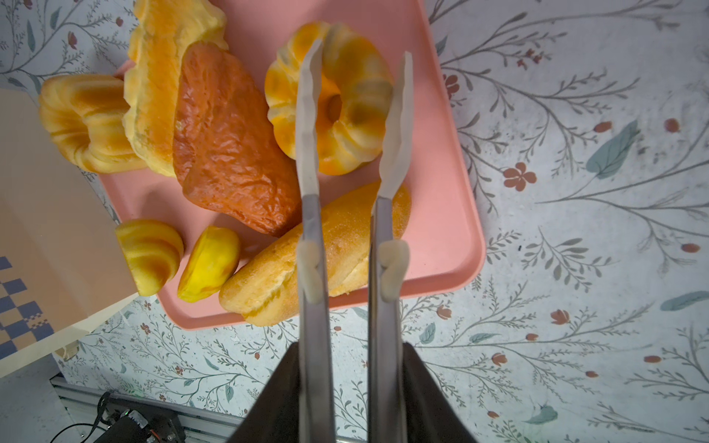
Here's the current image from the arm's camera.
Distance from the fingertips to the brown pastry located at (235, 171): 0.14 m.
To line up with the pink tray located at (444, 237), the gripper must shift right.
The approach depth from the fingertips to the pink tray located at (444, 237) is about 0.10 m.
